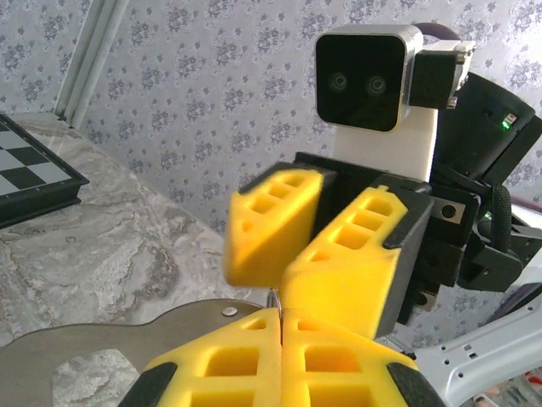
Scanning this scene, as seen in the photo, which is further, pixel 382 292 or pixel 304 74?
pixel 304 74

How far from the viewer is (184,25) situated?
2.152 ft

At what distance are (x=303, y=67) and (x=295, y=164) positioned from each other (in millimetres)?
528

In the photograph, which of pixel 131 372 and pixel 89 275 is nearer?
pixel 131 372

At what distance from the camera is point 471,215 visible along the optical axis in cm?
14.9

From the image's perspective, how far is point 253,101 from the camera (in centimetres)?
67.2

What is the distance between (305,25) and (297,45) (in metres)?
0.037

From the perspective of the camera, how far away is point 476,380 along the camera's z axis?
374mm

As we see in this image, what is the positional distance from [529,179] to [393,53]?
633 millimetres

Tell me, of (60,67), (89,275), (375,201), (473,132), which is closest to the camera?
(375,201)

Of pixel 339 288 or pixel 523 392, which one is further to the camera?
pixel 523 392

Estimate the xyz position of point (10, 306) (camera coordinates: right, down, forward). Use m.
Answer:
(-0.275, 0.109, 0.353)

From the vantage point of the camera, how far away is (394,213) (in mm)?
122

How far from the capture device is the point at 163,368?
0.063m

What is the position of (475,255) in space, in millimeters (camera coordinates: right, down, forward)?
(140, 35, 225)

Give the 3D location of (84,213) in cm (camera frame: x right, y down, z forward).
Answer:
(-28.8, 1.5, 52.0)

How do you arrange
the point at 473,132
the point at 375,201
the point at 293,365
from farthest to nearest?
1. the point at 473,132
2. the point at 375,201
3. the point at 293,365

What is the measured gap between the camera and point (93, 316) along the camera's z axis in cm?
39.7

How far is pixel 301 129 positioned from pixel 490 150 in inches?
19.24

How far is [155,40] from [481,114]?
0.664 m

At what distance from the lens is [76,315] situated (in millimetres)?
385

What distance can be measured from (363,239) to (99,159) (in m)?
0.661

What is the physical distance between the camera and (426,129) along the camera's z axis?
14.9cm
